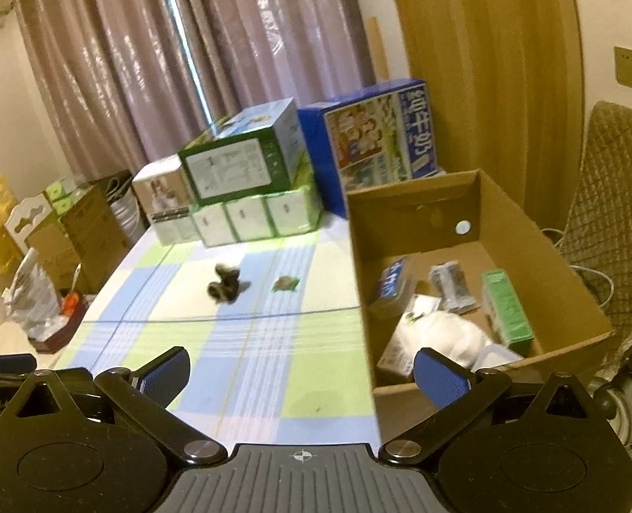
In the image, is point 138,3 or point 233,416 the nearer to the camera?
point 233,416

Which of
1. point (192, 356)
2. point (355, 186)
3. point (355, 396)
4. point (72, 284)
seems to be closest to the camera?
point (355, 396)

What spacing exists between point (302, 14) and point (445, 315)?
148.6 centimetres

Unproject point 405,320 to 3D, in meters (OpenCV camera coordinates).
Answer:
(0.110, 0.078, 0.406)

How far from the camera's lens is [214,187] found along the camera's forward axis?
2.108 feet

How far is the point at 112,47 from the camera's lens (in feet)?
4.235

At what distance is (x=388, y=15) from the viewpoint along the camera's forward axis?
0.710 m

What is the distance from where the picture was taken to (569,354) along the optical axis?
0.669 feet

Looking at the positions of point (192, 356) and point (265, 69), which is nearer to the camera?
point (192, 356)

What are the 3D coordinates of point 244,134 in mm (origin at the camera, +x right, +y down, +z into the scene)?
(-124, -217, 575)

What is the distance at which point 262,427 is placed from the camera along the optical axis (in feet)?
1.172

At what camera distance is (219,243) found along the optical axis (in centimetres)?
71.5

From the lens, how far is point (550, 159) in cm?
76.5

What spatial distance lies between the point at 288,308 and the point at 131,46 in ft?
5.371

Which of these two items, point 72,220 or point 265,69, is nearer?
point 72,220

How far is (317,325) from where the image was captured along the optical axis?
476 mm

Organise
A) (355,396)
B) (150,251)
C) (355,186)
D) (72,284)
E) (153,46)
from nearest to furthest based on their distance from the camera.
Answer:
(355,396) < (355,186) < (150,251) < (72,284) < (153,46)

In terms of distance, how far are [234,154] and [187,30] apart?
1.167 m

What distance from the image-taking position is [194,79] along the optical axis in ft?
4.624

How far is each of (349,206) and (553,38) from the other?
2.390 ft

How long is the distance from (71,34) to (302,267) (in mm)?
1887

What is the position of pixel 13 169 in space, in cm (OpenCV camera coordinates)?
(-171.7, -52.0, 134.7)

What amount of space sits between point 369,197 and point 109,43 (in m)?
1.708
